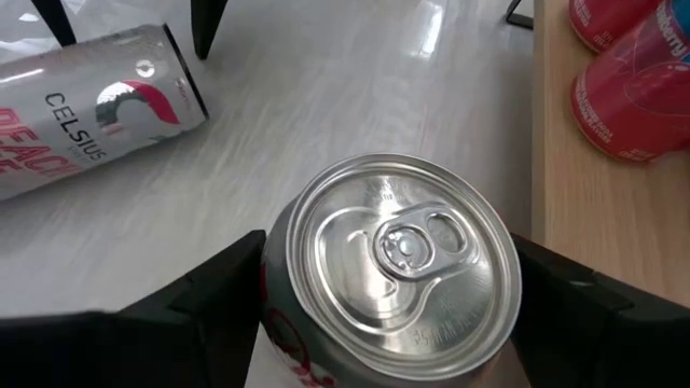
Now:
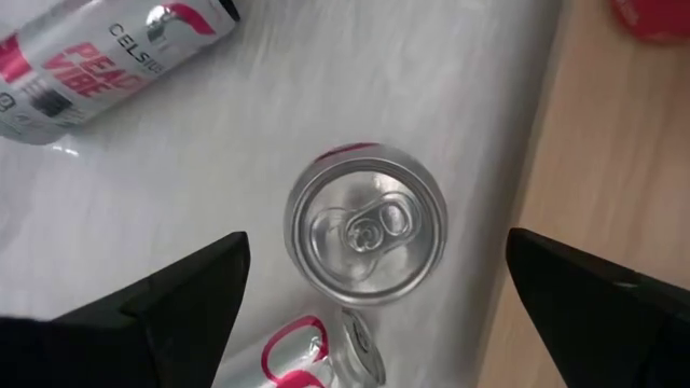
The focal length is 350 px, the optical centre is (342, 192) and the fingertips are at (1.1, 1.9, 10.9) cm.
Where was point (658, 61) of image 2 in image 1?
[632, 178]
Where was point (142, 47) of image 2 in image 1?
[84, 125]
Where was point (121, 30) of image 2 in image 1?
[61, 101]
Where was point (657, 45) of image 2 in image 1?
[629, 164]
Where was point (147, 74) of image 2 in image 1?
[78, 159]
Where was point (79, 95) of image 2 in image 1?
out of view
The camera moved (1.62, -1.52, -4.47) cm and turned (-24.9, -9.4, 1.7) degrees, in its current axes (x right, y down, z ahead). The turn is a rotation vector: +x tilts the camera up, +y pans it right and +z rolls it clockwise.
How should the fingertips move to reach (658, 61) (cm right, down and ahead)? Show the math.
Match in image 1: (632, 178)
Lens distortion: small
Without the rotation = (632, 178) rotated by (24.9, 9.4, -1.7) degrees = (799, -22)
Disparity in x = 799 - 658 = 141 px
Pixels from centre = 799 - 342 = 457 px
Depth = (focal length * move right - pixels from centre * move ahead) / disparity = (350 * 1.62 - 457 * (-4.47)) / 141 = (567 - (-2042.79)) / 141 = 2609.79 / 141 = 18.5 cm
Right of the camera ~ 16.9 cm
Down from the camera ~ -7.0 cm
Offset = (right, down, depth) - fingertips = (16.9, -7.0, 18.5) - (1.1, 1.9, 10.9) = (15.8, -8.9, 7.6) cm
Between the fingers? no
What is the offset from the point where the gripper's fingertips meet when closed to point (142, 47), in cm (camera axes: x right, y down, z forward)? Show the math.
Match in image 1: (84, 125)
Lens distortion: small
Without the rotation = (84, 125) rotated by (24.9, 9.4, -1.7) degrees = (122, -32)
Disparity in y = -32 - 47 = -79 px
Pixels from centre = -32 - 192 = -224 px
Depth = (focal length * move down - pixels from centre * move ahead) / disparity = (350 * (-1.52) - (-224) * (-4.47)) / (-79) = (-532 - 1001.28) / (-79) = -1533.28 / (-79) = 19.4 cm
Right of the camera = (x - centre x) * depth / focal length = (142 - 342) * 19.4 / 350 = -11.1 cm
Down from the camera = (y - centre y) * depth / focal length = (47 - 192) * 19.4 / 350 = -8.0 cm
Offset = (right, down, depth) - fingertips = (-11.1, -8.0, 19.4) - (1.1, 1.9, 10.9) = (-12.2, -9.9, 8.5) cm
Between the fingers? no
